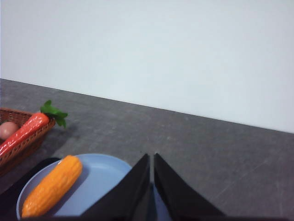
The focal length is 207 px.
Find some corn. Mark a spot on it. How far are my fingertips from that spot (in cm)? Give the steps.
Where the fingertips would meet: at (152, 159), depth ~ 12.3 cm
Corn: at (51, 185), depth ~ 34.0 cm
Forward = object depth - fingertip depth = 34.0 - 12.3 = 21.7 cm
Right of the fingertips ~ -16.2 cm
Down from the fingertips ~ 9.4 cm
Straight-line distance = sqrt(forward**2 + right**2 + down**2) = sqrt(21.7**2 + (-16.2)**2 + 9.4**2) = 28.7 cm
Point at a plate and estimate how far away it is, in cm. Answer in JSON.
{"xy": [98, 184], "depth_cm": 40.7}
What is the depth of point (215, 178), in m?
0.462
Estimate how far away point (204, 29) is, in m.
0.644
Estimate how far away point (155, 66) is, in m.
0.728
